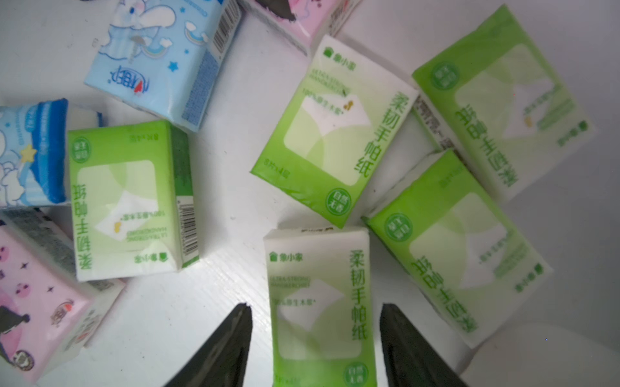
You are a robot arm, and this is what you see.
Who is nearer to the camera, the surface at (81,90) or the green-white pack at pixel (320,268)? the green-white pack at pixel (320,268)
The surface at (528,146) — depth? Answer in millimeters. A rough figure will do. ~99 mm
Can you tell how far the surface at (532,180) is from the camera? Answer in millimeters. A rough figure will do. ~100 mm
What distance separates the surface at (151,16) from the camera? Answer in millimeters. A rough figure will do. ~108 mm
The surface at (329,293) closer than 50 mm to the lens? no
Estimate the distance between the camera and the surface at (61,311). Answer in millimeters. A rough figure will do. ~110 mm
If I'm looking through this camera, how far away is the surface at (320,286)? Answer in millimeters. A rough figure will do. ~92 mm
